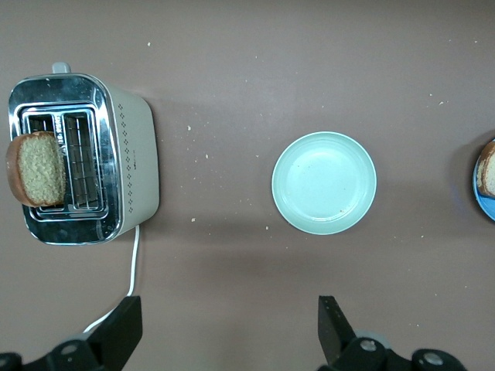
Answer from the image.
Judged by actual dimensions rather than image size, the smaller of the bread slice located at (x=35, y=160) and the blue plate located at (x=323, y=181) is the bread slice.
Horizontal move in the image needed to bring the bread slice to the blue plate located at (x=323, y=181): right.
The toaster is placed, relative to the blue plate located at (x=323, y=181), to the left in this shot.
